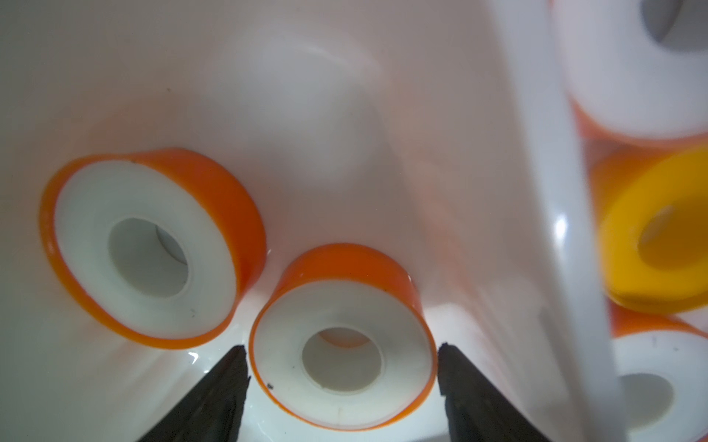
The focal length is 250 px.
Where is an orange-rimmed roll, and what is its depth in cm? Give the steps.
Position in the image: (153, 234)
Edge pixels: (96, 318), (201, 155)
Span in the image = √((201 − 96)² + (318 − 155)²) = 194 px
Real span ≈ 7.5 cm
Distance from the camera = focal length × real span / span in the image = 250 × 7.5 / 194 = 9.7 cm
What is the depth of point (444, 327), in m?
0.114
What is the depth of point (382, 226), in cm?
10.0
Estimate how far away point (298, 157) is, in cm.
9.3
